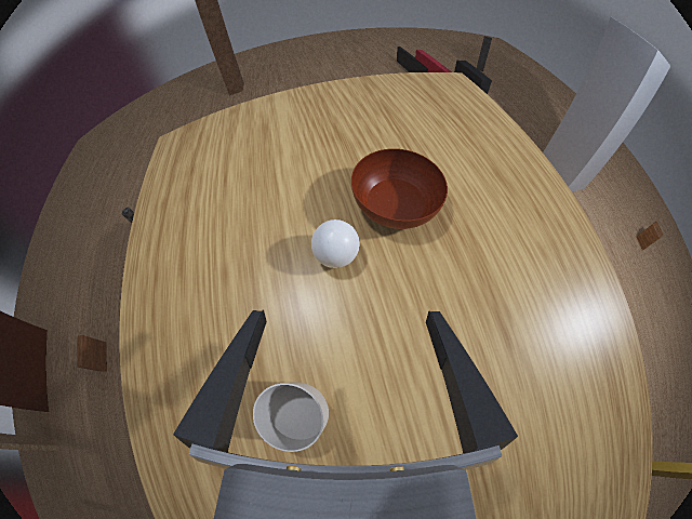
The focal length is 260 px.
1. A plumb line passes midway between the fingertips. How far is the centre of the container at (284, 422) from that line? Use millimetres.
102 mm.
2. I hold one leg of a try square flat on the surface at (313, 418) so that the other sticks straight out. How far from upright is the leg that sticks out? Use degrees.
0 deg.
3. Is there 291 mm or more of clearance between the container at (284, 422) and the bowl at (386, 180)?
No.
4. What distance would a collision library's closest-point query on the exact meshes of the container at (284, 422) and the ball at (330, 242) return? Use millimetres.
134 mm.
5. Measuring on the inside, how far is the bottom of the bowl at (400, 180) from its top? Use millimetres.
43 mm.
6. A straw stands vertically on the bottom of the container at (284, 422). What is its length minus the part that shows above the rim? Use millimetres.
43 mm.
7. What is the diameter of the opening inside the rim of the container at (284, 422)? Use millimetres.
67 mm.
